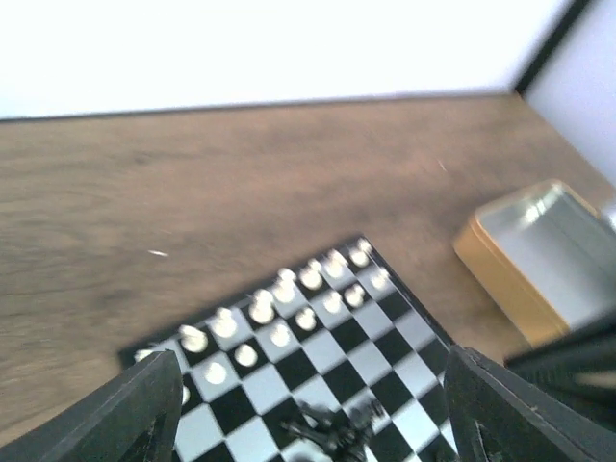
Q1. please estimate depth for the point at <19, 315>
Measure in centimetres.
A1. Approximately 33.7 centimetres

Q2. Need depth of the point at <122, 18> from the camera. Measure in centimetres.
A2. Approximately 45.6 centimetres

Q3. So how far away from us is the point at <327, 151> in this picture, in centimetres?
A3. Approximately 55.3 centimetres

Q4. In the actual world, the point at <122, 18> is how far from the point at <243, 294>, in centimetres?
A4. Approximately 37.1 centimetres

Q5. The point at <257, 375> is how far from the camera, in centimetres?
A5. Approximately 32.8 centimetres

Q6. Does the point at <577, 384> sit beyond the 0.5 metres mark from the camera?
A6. No

